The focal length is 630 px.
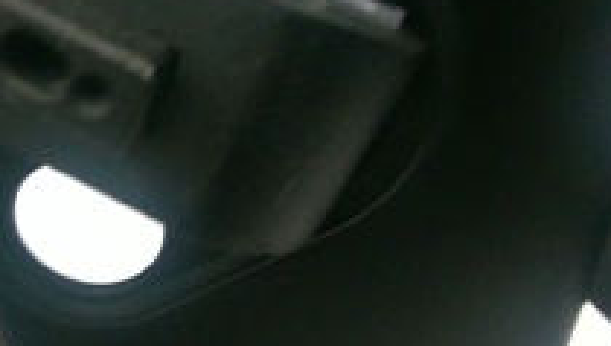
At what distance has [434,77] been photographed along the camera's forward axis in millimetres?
71

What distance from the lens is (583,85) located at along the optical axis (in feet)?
0.238

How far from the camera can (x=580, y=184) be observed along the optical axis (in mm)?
78

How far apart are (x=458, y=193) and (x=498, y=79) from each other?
0.045ft

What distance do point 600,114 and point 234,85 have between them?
0.044 m

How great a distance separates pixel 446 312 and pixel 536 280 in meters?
0.012

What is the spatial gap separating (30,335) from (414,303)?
2.02 inches

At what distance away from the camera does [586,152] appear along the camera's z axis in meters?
0.076

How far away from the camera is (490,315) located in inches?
3.32

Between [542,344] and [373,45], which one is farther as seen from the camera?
[542,344]

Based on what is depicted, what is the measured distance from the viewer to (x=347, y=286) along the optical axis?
81mm

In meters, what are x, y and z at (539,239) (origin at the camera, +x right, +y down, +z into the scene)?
(0.028, 0.008, 0.080)

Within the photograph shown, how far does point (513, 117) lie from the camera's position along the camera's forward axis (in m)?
0.073

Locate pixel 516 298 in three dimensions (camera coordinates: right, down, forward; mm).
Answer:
(26, 16, 84)

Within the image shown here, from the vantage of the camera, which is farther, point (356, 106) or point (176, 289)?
point (176, 289)

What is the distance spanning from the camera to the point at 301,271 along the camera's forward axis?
79 millimetres

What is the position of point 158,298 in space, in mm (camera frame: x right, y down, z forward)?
(-19, 16, 80)

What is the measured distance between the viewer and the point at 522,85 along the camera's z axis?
7.2 centimetres
